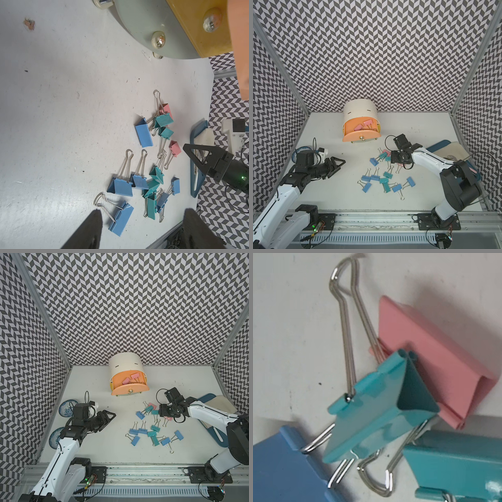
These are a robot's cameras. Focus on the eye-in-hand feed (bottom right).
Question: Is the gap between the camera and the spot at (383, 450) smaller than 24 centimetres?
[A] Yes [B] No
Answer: A

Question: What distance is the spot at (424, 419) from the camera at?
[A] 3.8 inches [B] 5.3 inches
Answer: B

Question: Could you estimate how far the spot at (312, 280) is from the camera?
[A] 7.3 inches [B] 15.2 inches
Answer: A

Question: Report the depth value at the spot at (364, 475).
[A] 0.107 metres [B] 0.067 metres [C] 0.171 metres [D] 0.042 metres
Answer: C

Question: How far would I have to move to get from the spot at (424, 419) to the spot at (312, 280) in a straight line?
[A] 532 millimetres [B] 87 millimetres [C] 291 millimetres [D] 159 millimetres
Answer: B

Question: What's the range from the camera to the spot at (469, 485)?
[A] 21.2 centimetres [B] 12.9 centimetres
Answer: B

